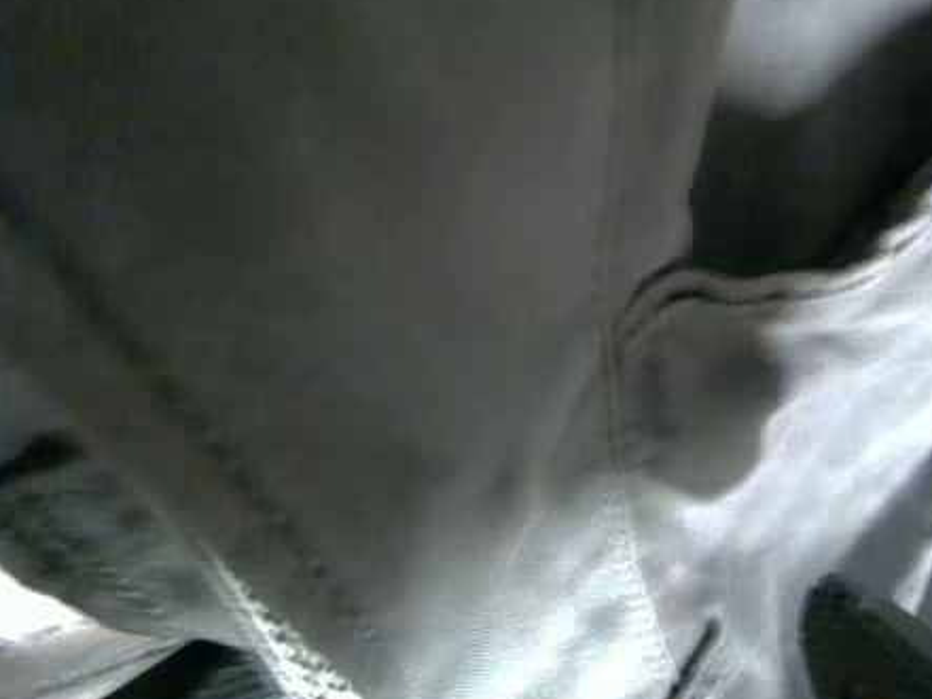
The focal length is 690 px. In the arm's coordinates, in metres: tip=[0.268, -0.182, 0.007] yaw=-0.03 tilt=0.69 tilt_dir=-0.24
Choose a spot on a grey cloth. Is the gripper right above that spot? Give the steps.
Grey cloth: pixel (291, 214)
Going straight down, the gripper lands at: (483, 534)
Offset right in the picture ≈ -0.017 m
Offset up in the picture ≈ 0.056 m
Picture right, in the arm's axes = (cos(yaw), sin(yaw)) = (cos(-0.03), sin(-0.03)) = (1.000, -0.030)
Picture up, in the arm's axes = (-sin(yaw), cos(yaw)) = (0.030, 1.000)
Move = offset right * picture right + offset up * picture up = -0.017 * (1.000, -0.030) + 0.056 * (0.030, 1.000) = (-0.015, 0.057) m
New position = tip + move = (0.268, -0.182) + (-0.015, 0.057) = (0.253, -0.125) m
Distance to move = sqrt((-0.015)^2 + 0.057^2) = 0.059 m
Lined up (within 0.02 m)? 0.059 >= 0.02, so no
